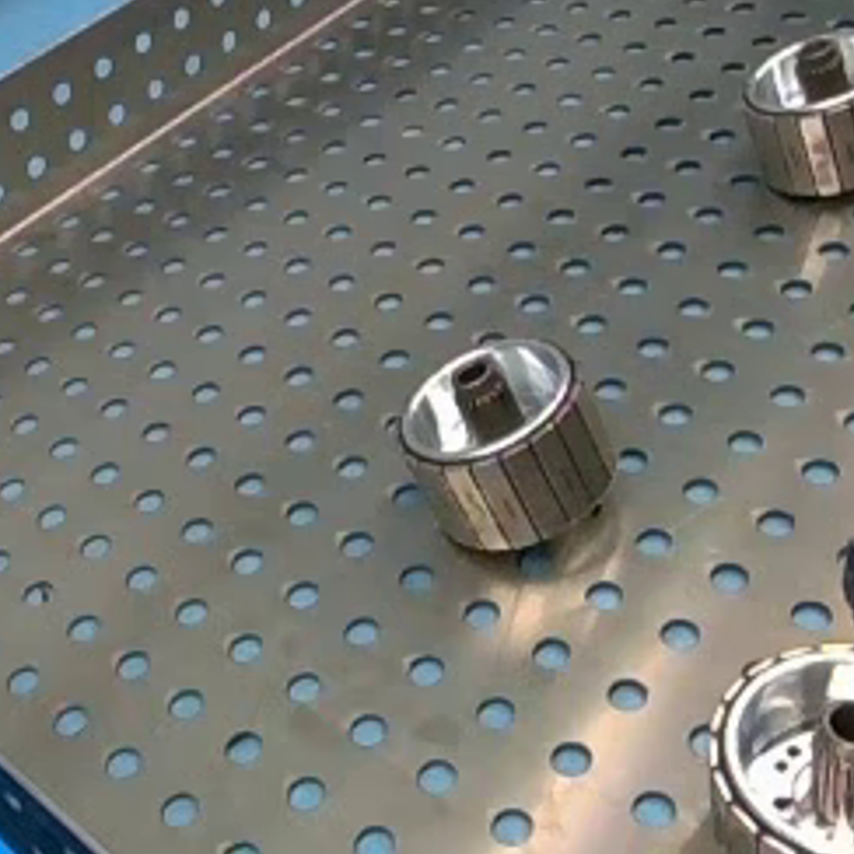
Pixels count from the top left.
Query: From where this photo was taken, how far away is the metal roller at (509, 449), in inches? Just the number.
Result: 9.3
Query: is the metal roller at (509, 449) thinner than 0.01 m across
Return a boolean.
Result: false
